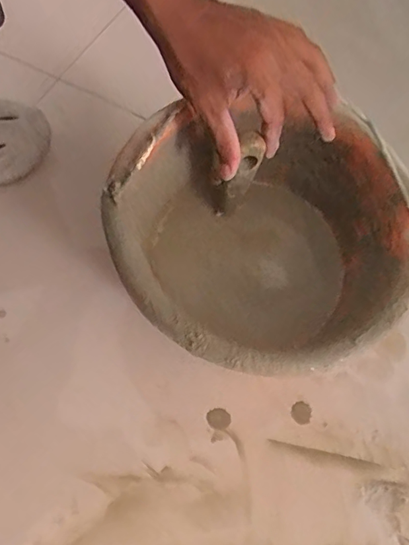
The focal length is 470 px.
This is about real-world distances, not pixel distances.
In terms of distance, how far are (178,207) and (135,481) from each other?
0.257 meters

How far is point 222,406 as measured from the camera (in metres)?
0.458

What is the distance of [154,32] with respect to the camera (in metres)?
0.359

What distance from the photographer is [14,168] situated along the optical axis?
0.540 meters

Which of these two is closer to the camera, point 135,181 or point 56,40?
point 135,181

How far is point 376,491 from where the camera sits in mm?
433

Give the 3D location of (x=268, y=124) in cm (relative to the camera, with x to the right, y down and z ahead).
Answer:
(5.0, -11.7, 38.6)

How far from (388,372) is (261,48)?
0.337 m

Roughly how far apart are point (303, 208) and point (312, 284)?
0.087 m

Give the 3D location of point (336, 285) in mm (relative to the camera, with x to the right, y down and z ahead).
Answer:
(118, 12, 431)

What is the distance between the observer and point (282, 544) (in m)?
0.406

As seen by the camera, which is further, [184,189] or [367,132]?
[184,189]

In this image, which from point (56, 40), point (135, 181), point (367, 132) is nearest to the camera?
point (135, 181)

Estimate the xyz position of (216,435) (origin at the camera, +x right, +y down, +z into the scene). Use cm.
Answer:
(1.1, 15.6, 44.5)

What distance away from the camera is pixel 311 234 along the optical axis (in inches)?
18.62

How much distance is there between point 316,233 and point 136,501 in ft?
0.993

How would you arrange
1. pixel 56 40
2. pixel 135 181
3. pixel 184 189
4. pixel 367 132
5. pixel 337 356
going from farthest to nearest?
pixel 56 40 > pixel 184 189 > pixel 367 132 > pixel 135 181 > pixel 337 356

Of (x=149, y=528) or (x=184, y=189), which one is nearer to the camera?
(x=149, y=528)

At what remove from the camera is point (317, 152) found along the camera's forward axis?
46.1 centimetres

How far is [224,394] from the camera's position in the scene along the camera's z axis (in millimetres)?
464

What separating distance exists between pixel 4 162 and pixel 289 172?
1.043 ft

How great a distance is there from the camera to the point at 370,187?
1.413 feet

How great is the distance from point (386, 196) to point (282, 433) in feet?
0.771
